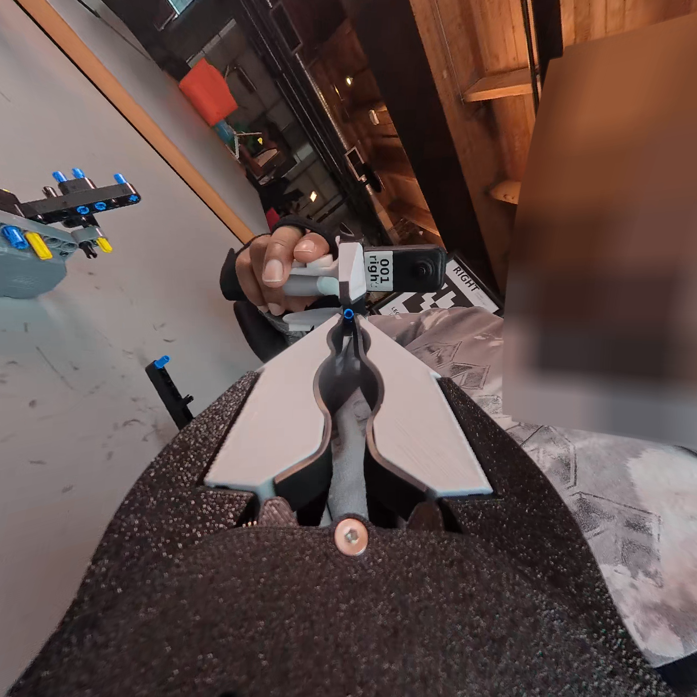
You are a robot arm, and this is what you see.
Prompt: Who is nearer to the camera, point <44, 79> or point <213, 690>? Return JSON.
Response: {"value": "point <213, 690>"}

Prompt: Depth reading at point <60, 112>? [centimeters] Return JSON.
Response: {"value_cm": 31.6}

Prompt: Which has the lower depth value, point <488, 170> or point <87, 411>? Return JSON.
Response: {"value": "point <87, 411>"}

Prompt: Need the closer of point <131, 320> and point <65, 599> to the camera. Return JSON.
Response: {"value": "point <65, 599>"}

